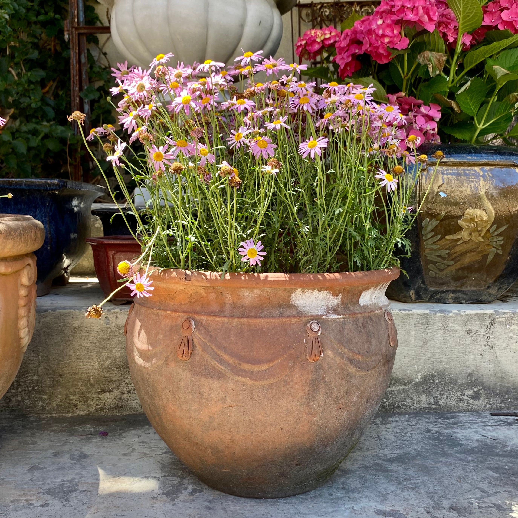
Input: I'm curious how wide the aged terracotta planter near column 261, row 372 is.
Output: About 0.38 m.
Input: Which of these is closer to the viewer: the aged terracotta planter near column 261, row 372 or the hydrangea leaf near column 472, row 96?
Output: The aged terracotta planter.
